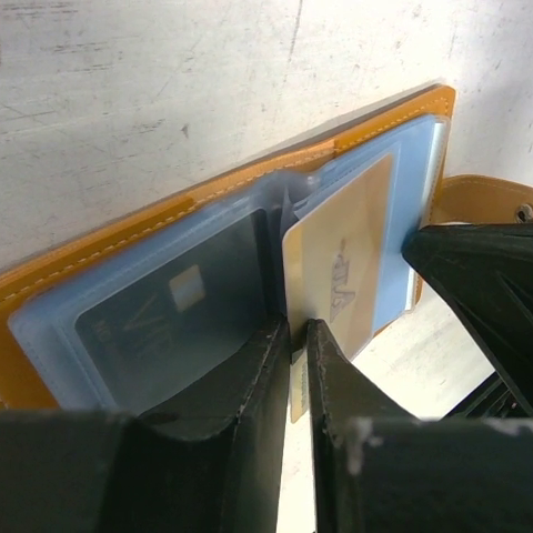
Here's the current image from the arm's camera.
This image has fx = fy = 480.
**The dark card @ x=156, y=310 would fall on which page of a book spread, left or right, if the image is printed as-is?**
left

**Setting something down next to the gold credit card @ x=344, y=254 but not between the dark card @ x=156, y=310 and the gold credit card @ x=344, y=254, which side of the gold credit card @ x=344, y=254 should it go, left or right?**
right

